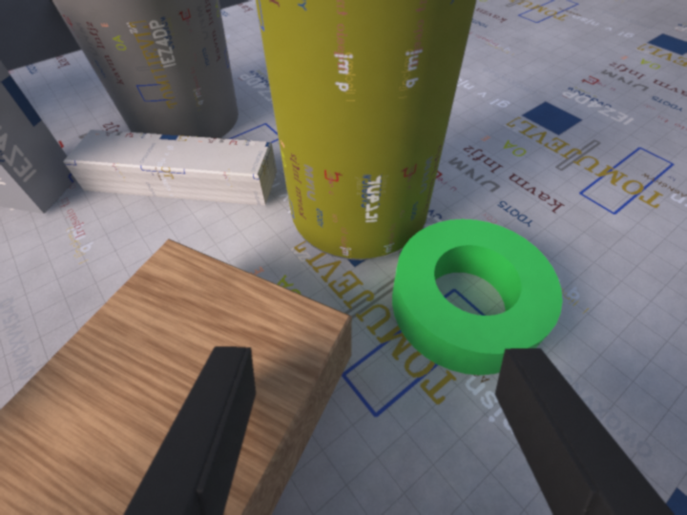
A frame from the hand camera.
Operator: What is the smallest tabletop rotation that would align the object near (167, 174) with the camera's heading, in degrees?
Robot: 82
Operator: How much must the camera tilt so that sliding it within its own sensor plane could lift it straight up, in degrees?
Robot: 53
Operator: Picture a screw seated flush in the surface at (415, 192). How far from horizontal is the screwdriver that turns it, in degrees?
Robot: 0
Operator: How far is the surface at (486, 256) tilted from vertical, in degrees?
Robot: 0
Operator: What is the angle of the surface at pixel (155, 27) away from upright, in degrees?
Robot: 3
